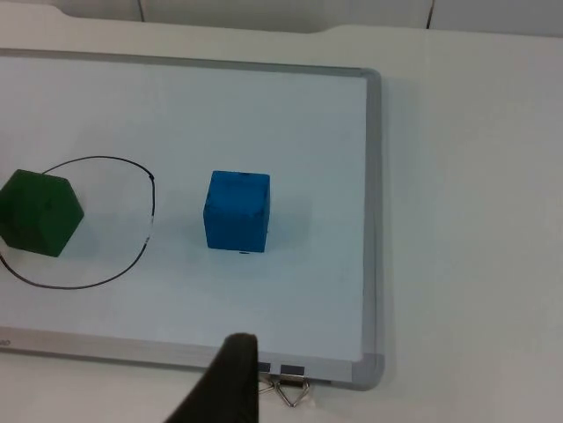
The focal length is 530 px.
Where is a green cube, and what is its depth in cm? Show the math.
Location: (41, 213)
Opposite edges: (32, 251), (47, 175)
Apparent size = √((47 - 32)² + (251 - 175)²) = 77 px
True size ≈ 6.6 cm
Distance from the camera = focal length × true size / apparent size = 530 × 6.6 / 77 = 45.4 cm
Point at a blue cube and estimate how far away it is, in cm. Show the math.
Location: (237, 203)
Opposite edges: (233, 250), (239, 173)
Apparent size = √((239 - 233)² + (250 - 173)²) = 77 px
True size ≈ 6.6 cm
Distance from the camera = focal length × true size / apparent size = 530 × 6.6 / 77 = 45.4 cm
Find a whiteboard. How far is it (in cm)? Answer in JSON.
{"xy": [292, 125], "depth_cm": 57.3}
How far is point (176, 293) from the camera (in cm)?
44.0
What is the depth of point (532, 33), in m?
0.70
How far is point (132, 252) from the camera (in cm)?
46.7
